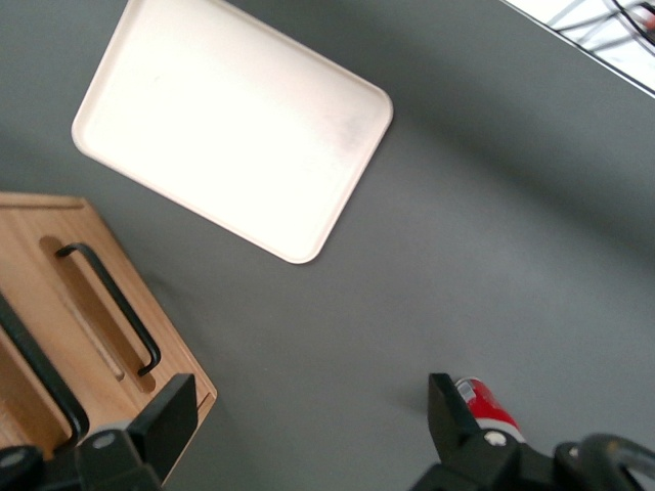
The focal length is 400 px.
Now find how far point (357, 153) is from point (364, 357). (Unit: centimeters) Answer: About 29.4 cm.
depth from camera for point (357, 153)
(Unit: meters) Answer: About 0.548 m.
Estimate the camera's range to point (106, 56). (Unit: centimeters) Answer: About 53.1 cm.
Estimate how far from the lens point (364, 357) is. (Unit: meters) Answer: About 0.581 m.
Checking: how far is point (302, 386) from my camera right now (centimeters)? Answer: About 58.5 cm.
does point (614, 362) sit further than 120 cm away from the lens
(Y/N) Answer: N.
